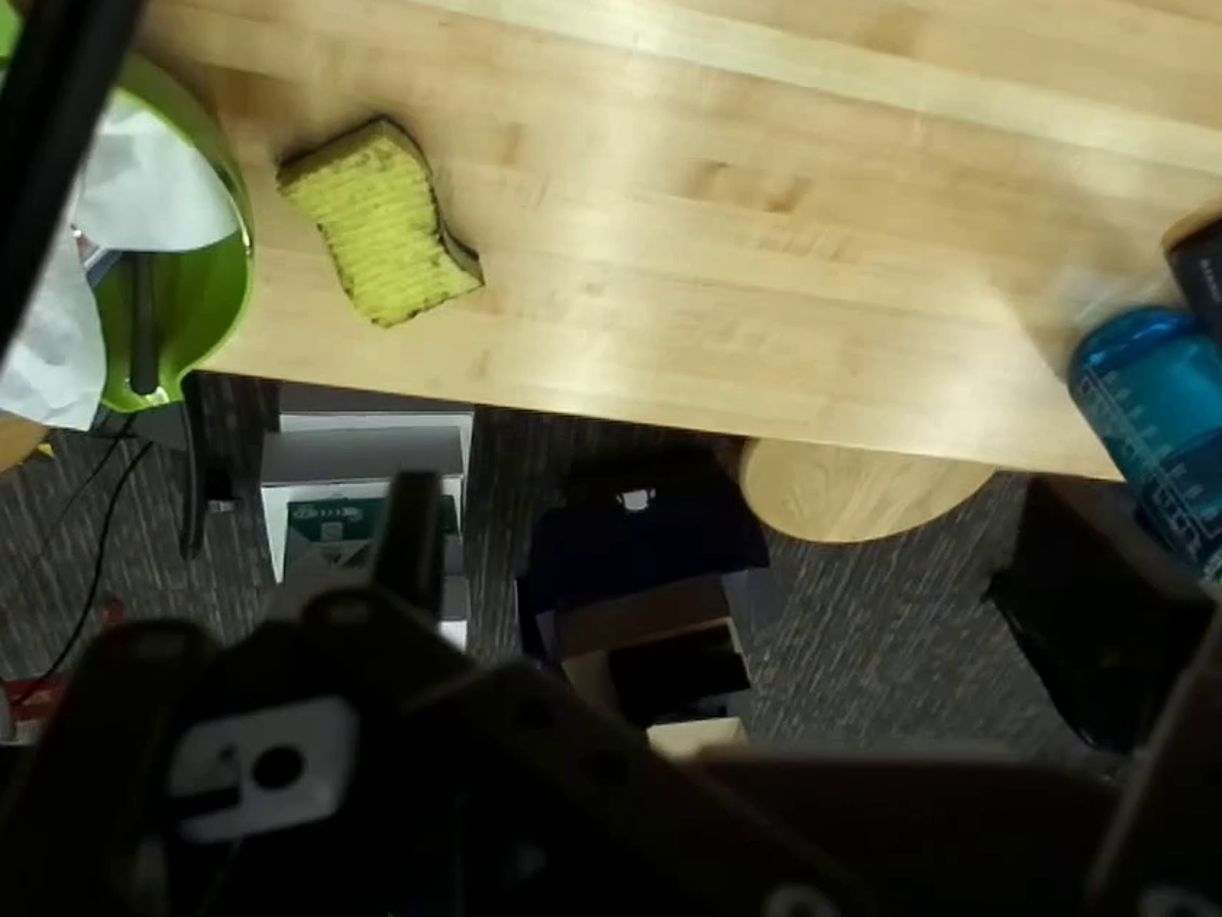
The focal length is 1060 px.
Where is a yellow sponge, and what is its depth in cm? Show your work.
Location: (356, 183)
Opposite edges: (334, 140), (425, 310)
Apparent size = √((425 − 334)² + (310 − 140)²) = 193 px
Real size ≈ 10.6 cm
Depth = focal length × real size / apparent size = 1060 × 10.6 / 193 = 58.2 cm
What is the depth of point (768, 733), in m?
3.346
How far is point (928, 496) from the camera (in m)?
1.345
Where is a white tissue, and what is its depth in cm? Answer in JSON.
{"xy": [151, 202], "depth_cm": 47.6}
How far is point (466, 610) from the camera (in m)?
1.769
